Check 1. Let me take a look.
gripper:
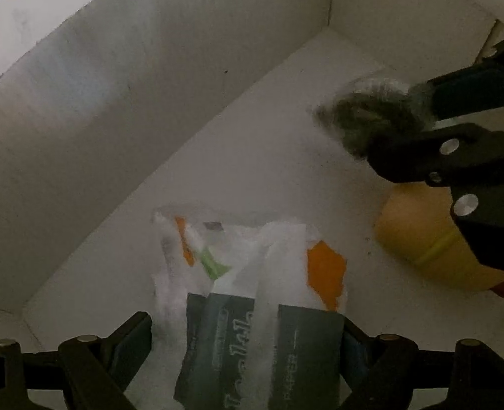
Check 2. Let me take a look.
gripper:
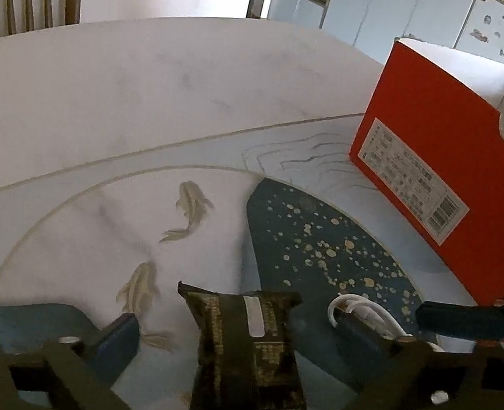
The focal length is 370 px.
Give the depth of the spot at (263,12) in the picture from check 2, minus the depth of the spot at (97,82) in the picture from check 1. 273.1 centimetres
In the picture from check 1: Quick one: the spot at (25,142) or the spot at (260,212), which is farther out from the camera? the spot at (260,212)
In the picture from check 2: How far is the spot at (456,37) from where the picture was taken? 167.0 centimetres
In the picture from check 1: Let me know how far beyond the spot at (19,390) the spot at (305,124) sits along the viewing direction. 13.9 centimetres
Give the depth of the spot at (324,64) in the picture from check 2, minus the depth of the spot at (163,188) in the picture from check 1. 26.5 centimetres
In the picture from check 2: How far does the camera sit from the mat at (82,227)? 19.3 centimetres
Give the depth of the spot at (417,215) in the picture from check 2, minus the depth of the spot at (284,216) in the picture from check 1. 7.2 centimetres
